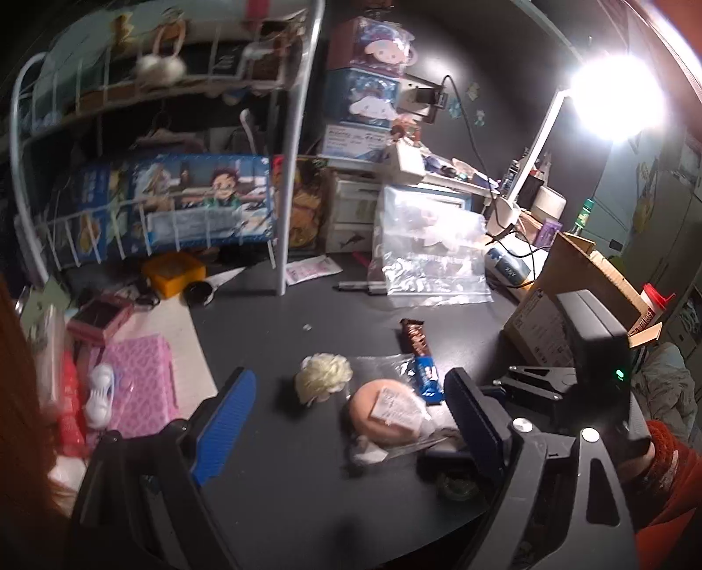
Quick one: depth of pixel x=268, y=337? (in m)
0.286 meters
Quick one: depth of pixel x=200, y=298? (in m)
0.294 meters
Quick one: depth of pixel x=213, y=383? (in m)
0.227 meters
